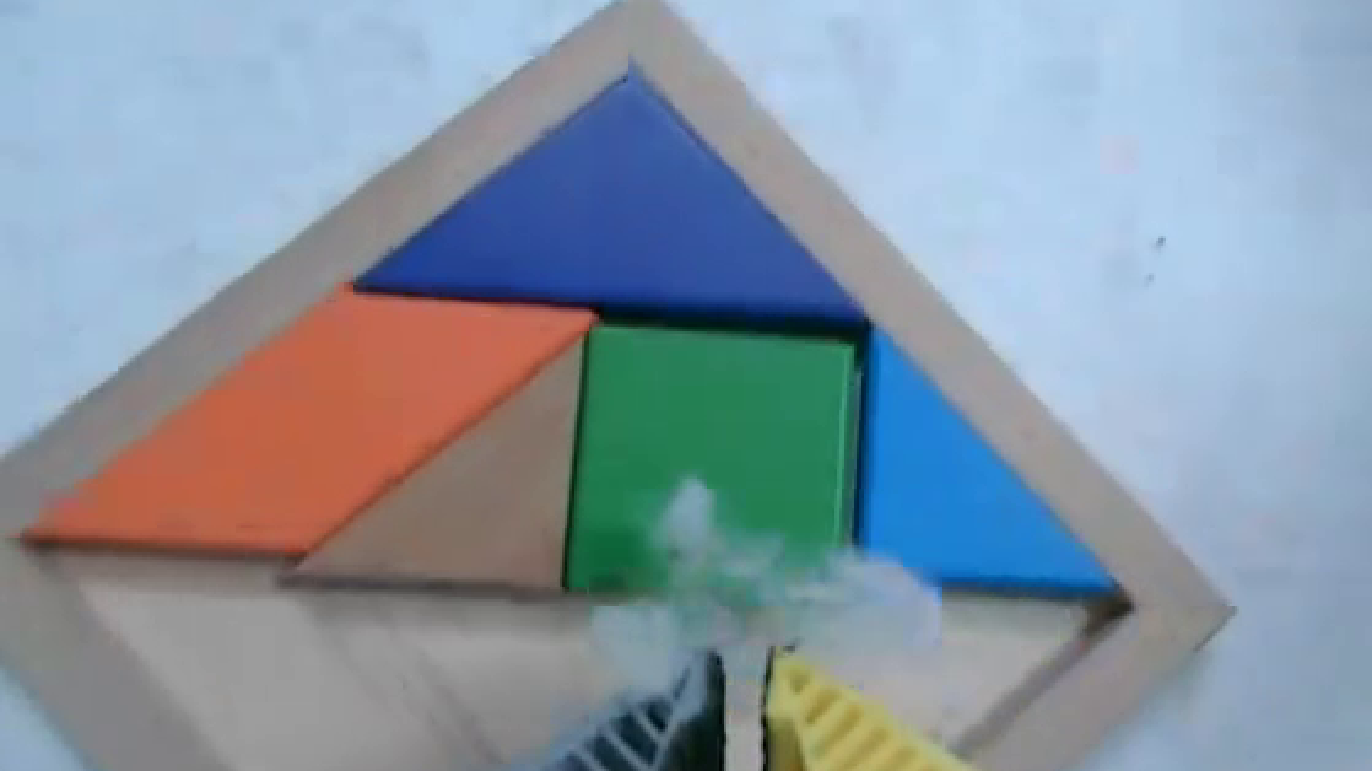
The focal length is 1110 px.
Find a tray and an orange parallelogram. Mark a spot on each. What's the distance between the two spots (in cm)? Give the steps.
Tray: pixel (1034, 418), depth ≈ 15.6 cm
Orange parallelogram: pixel (320, 418), depth ≈ 15.0 cm
Gap across the image ≈ 9.7 cm
Depth gap = 15.6 − 15.0 = 0.6 cm
Distance = √(gap across the image² + depth gap²) = √(9.7² + 0.6²) = 9.7 cm
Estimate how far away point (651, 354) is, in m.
0.153
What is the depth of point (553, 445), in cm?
15.1
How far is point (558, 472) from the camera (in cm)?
15.1
